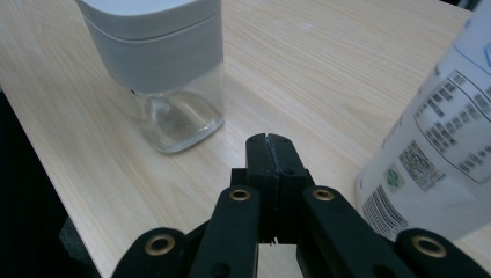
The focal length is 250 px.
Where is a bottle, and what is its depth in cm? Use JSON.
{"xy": [158, 37], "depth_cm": 13.0}
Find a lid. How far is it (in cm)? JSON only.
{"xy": [130, 20], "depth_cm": 12.0}
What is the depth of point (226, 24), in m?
0.340
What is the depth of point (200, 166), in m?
0.201
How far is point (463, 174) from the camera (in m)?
0.100
